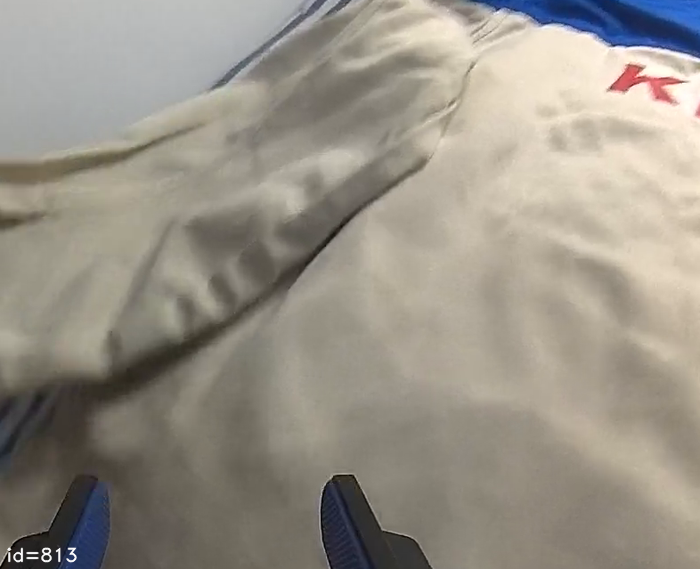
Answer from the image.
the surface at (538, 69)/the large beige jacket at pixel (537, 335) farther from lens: The surface at (538, 69).
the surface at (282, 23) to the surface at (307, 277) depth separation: 0.28 meters.
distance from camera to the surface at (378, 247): 0.24 meters.
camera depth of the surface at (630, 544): 0.14 meters.
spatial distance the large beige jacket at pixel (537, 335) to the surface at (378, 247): 0.08 meters.
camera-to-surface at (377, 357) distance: 0.20 meters.
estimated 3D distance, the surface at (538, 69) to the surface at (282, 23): 0.31 meters.
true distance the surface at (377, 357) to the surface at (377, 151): 0.12 meters.
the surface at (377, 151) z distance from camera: 0.27 meters.
